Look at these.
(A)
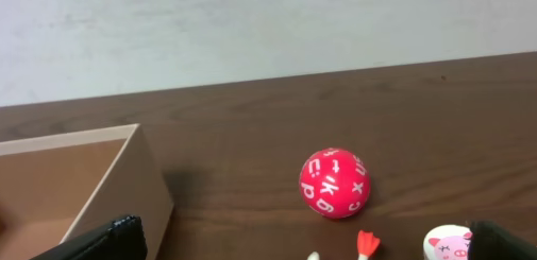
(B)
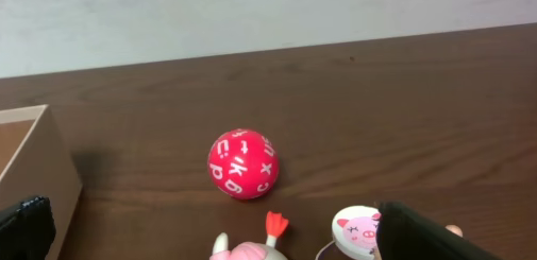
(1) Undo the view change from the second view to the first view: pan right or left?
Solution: right
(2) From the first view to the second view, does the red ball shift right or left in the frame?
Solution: left
